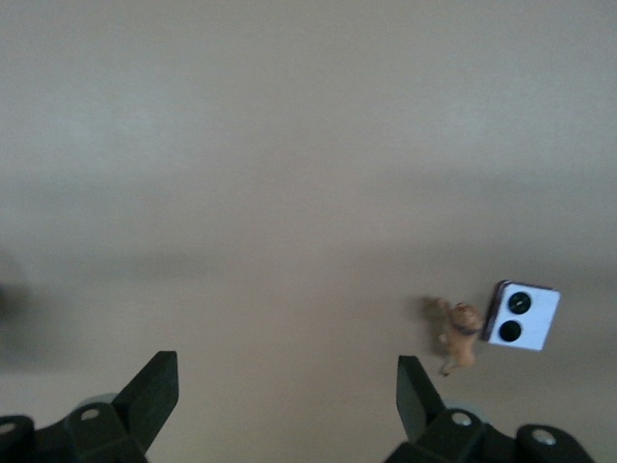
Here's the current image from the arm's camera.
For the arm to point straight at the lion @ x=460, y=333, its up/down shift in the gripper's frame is 7.6cm down.
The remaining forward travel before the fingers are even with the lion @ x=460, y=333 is 26.7cm.
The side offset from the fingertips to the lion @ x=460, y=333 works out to 18.4cm to the right.
